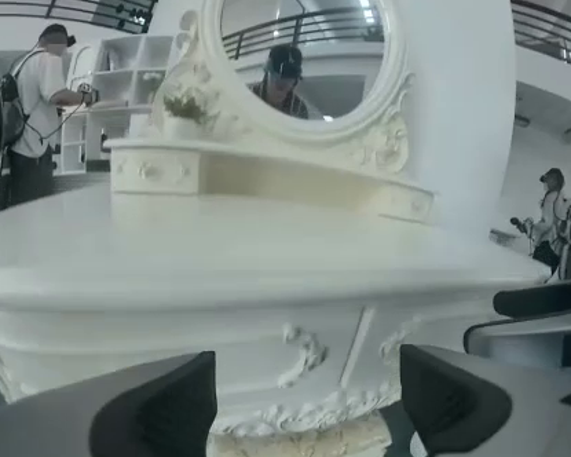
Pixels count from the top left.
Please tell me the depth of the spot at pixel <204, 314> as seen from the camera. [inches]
About 4.4 in from the camera.
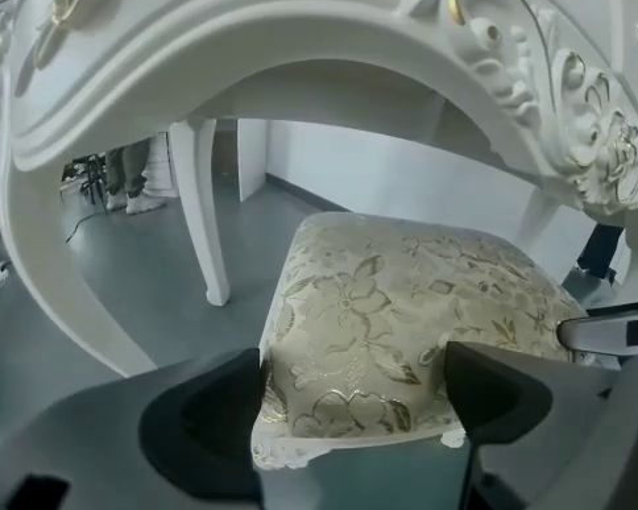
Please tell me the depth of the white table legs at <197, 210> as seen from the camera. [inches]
About 17.4 in from the camera.
